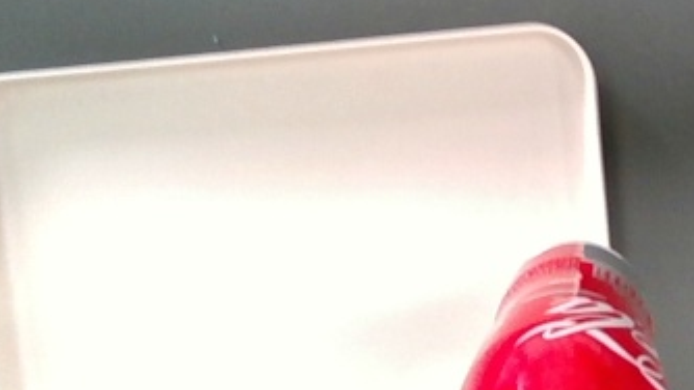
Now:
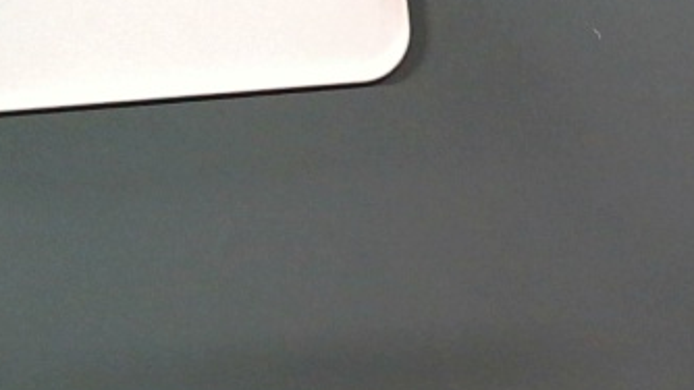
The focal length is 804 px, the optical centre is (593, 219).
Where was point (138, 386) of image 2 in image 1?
out of view
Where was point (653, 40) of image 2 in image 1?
out of view
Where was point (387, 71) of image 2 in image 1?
out of view
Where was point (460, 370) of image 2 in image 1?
out of view
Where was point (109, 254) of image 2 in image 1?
out of view
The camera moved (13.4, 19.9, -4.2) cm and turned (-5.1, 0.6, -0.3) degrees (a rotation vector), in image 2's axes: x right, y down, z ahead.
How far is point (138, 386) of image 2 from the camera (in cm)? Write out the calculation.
Same point in image 1: out of view, so can't triangulate
Depth by eye: about 57.4 cm
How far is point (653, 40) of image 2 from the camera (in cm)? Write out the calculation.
Same point in image 1: out of view, so can't triangulate
Depth by eye: about 53.5 cm
